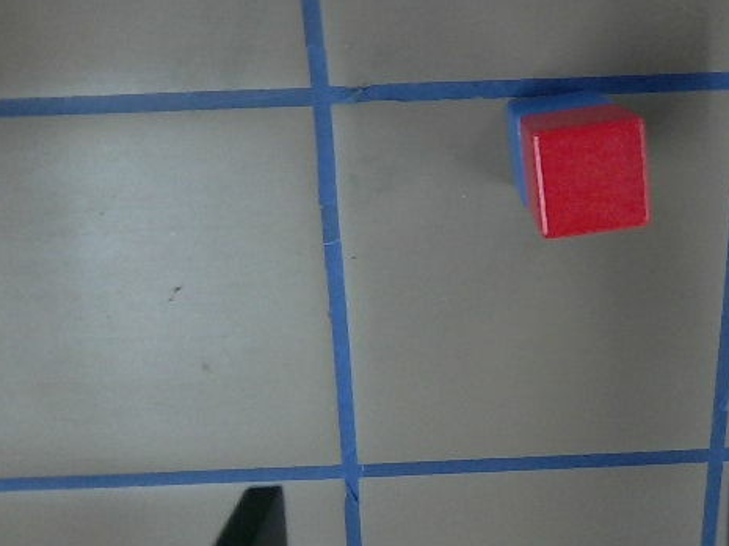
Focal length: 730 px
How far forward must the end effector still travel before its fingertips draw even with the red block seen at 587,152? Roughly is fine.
6 inches
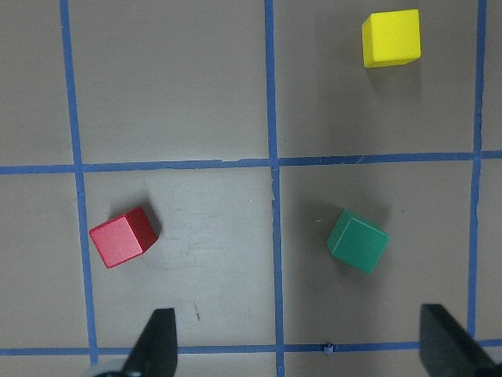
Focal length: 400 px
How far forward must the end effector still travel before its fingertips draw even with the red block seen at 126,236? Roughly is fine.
11 inches
